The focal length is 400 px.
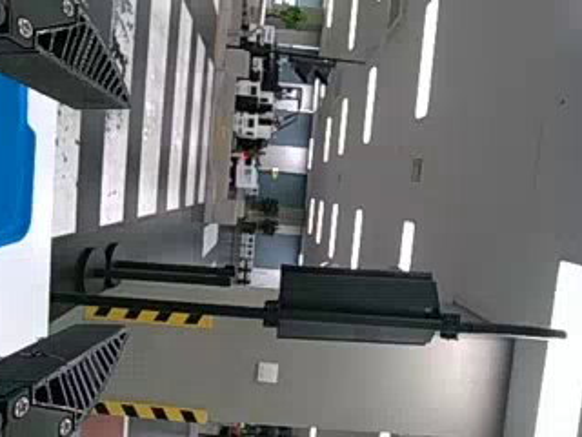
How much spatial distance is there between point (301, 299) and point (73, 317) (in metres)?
1.417

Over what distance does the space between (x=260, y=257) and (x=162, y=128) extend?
9100 millimetres

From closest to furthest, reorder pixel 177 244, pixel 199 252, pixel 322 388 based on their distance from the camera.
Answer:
pixel 322 388 < pixel 177 244 < pixel 199 252

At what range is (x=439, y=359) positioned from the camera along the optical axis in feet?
8.314

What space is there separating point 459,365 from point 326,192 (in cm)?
730.5

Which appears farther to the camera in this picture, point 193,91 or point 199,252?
point 199,252

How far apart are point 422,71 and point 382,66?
196.3 centimetres

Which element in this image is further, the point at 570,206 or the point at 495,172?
the point at 495,172

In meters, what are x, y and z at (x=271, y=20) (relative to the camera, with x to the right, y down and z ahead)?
(-0.563, -5.663, 11.190)

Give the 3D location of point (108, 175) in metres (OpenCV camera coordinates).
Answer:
(-1.220, -0.285, 2.556)

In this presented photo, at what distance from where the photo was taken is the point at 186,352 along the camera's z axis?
2.431 m

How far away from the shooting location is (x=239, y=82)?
906.4 cm

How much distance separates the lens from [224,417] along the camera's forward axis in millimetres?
2477

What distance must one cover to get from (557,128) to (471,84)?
1.264 m

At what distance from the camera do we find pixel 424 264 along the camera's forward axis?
4.026 meters

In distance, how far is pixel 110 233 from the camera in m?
2.692

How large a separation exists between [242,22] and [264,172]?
5337mm

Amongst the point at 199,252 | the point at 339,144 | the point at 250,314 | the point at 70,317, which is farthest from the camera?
the point at 339,144

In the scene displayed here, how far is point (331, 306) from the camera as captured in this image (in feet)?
5.669

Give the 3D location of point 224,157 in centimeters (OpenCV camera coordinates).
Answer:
(-124.9, -113.9, 729.5)

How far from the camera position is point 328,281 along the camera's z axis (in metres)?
1.782

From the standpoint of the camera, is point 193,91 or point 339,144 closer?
point 193,91

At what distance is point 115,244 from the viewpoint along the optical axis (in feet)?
9.099
